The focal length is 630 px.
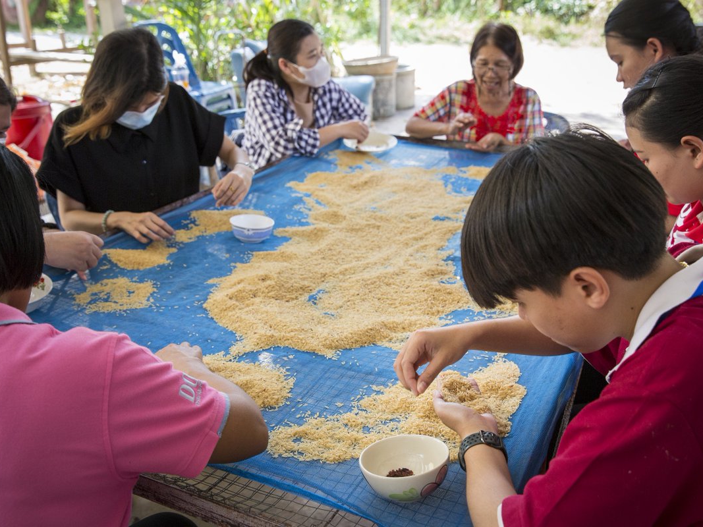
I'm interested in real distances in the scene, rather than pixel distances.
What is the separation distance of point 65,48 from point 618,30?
8.56 m

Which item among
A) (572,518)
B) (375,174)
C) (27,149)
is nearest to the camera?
(572,518)

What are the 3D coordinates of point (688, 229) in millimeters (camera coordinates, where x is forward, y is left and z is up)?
(1903, -1032, 104)

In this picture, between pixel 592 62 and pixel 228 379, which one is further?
pixel 592 62

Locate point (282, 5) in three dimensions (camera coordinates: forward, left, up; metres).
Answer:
(7.72, 0.84, 3.15)

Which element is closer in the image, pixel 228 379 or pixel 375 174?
pixel 228 379

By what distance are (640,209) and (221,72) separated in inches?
276

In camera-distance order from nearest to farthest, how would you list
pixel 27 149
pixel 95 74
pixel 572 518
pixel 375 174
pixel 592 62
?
pixel 572 518 < pixel 95 74 < pixel 375 174 < pixel 27 149 < pixel 592 62

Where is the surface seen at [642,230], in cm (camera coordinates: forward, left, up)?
(95, -44, 5)

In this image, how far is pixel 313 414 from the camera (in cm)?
145

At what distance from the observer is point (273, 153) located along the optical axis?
3462 millimetres

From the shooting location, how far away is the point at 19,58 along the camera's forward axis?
8.33 m

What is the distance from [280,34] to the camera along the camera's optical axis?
345 centimetres

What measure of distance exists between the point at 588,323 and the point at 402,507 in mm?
483

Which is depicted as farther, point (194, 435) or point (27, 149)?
point (27, 149)

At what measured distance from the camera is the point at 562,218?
0.94 m

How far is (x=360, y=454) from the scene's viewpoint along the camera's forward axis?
126 centimetres

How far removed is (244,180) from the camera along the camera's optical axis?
9.08 feet

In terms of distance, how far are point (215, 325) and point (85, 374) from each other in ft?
2.83

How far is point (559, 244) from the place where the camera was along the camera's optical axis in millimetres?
947

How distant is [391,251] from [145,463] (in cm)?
140

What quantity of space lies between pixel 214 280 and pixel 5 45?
6569 millimetres

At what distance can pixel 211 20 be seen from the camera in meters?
7.30
